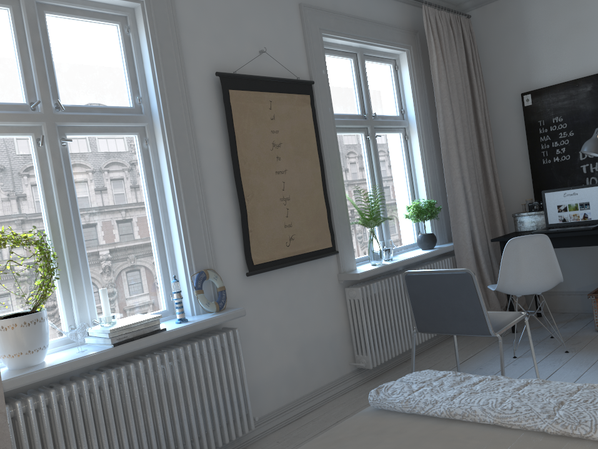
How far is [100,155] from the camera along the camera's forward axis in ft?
8.87

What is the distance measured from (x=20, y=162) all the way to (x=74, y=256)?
464 mm

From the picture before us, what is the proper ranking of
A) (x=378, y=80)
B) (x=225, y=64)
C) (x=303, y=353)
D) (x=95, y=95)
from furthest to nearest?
(x=378, y=80), (x=303, y=353), (x=225, y=64), (x=95, y=95)

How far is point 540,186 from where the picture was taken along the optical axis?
4734mm

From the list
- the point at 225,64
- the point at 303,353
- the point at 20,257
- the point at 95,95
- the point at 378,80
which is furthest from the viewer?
the point at 378,80

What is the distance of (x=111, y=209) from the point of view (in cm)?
271

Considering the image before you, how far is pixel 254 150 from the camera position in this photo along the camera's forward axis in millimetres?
3192

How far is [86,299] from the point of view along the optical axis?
2532 mm

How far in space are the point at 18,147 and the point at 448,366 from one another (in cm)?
292

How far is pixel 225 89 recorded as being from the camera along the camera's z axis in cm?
308

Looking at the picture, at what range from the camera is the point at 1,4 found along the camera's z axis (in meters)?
2.42

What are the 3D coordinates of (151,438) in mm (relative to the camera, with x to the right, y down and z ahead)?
(-660, 955, 2456)

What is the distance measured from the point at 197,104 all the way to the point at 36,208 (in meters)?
1.00

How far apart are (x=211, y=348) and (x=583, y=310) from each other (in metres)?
3.41

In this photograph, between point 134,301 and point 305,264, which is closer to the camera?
point 134,301

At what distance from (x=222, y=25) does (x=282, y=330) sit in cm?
179

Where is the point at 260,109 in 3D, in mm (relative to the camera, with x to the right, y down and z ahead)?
(-222, -669, 3255)

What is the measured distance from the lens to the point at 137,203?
281 cm

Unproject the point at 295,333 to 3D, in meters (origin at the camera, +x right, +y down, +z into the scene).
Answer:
(-0.02, 0.66, 3.35)

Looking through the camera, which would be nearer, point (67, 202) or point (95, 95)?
point (67, 202)

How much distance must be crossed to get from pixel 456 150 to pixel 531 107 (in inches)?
33.6

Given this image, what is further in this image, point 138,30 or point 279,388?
point 279,388

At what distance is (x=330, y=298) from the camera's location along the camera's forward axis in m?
3.60
